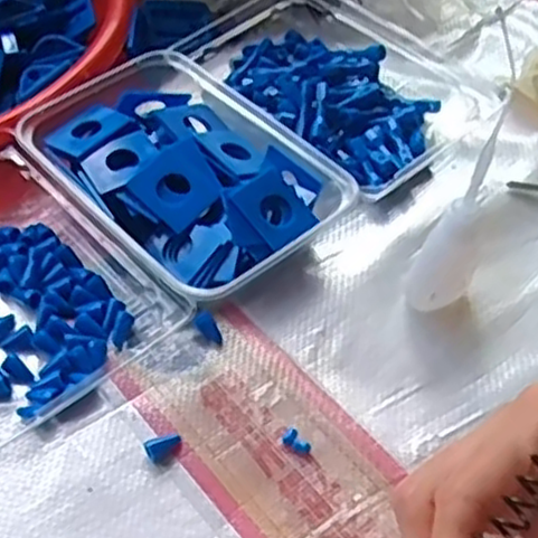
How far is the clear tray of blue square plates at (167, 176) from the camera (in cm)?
43.2
